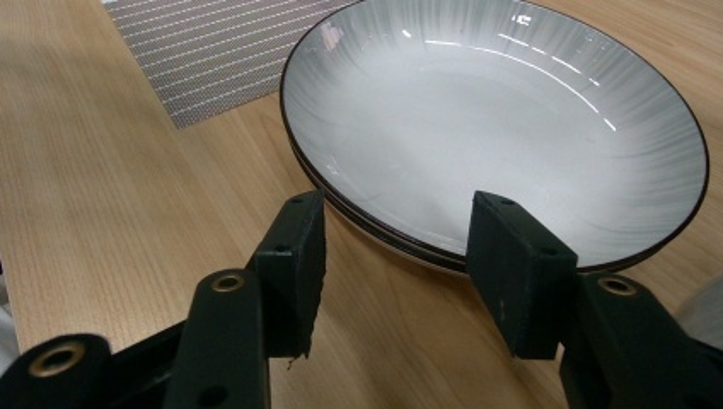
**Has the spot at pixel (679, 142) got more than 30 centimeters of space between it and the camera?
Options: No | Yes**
No

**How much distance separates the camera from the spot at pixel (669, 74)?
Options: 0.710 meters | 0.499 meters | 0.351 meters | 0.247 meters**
0.247 meters

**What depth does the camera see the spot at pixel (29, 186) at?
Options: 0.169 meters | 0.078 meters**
0.169 meters

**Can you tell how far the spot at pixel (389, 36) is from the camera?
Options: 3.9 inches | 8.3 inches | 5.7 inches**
8.3 inches

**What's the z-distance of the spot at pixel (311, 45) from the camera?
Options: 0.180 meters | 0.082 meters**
0.180 meters

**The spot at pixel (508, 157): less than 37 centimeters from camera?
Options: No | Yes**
Yes

